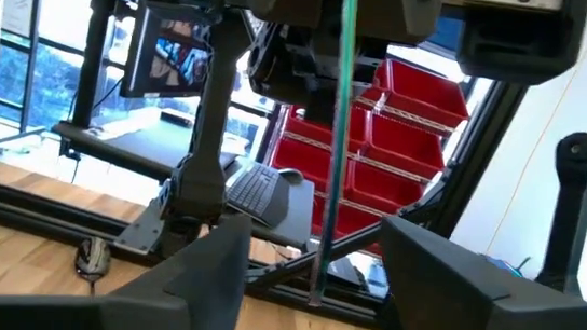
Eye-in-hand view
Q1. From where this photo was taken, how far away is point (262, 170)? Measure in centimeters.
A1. 135.1 cm

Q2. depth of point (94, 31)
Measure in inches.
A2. 36.9 in

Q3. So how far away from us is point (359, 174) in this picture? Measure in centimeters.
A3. 257.6 cm

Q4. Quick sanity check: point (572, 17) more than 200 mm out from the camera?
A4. no

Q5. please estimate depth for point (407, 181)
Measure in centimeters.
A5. 255.5 cm

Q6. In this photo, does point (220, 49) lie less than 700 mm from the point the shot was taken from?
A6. yes

